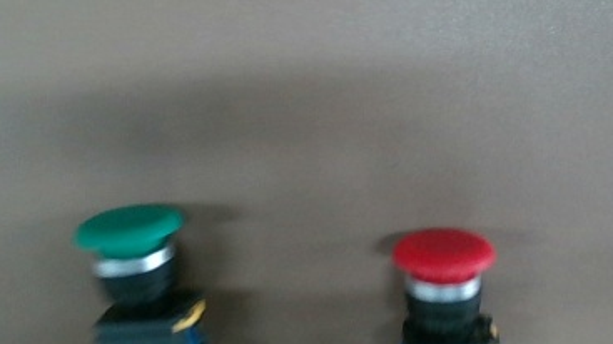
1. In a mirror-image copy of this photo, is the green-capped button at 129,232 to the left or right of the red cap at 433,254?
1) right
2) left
1) right
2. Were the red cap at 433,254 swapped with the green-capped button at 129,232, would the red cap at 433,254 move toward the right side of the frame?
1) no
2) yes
1) no
